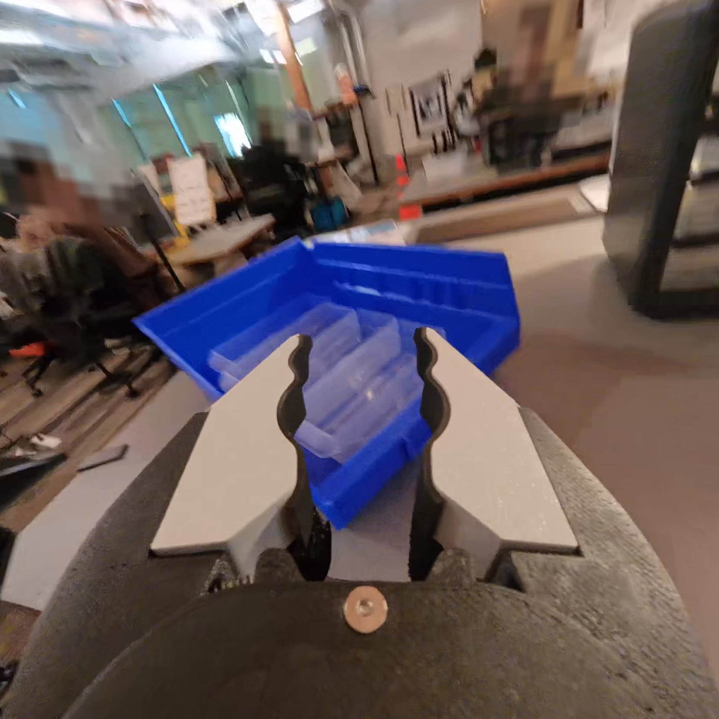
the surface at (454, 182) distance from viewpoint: 183.1 centimeters.
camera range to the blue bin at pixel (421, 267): 32.3 centimeters.
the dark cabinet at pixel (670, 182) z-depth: 24.8 centimeters.
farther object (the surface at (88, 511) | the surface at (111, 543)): The surface at (88, 511).
